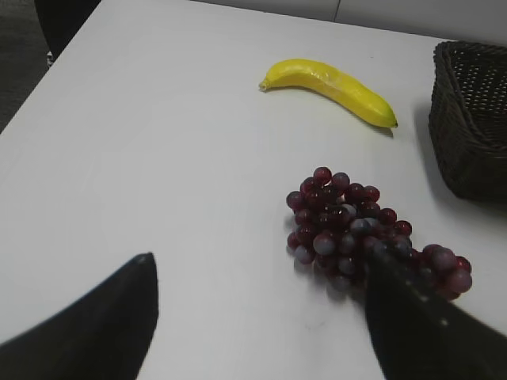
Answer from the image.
> With respect to the gripper, is the dark red fruit near (388, 215) located on the left or on the right? Tell me briefly.
Hmm, right.
> Is the black basket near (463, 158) left or right of the robot hand? Tell me briefly.
Right!
